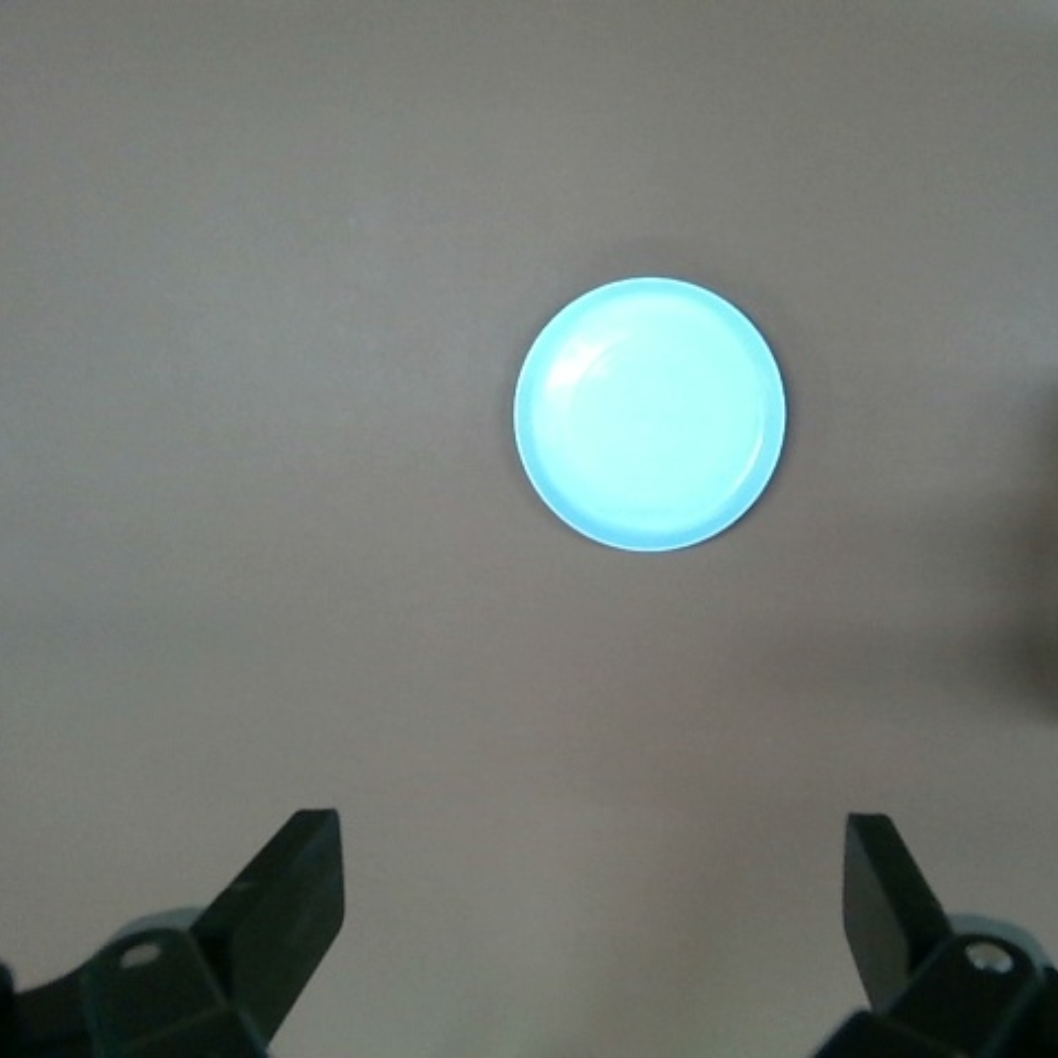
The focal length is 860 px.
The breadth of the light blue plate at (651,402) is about 18.5 centimetres.
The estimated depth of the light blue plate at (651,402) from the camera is 59.3 centimetres.
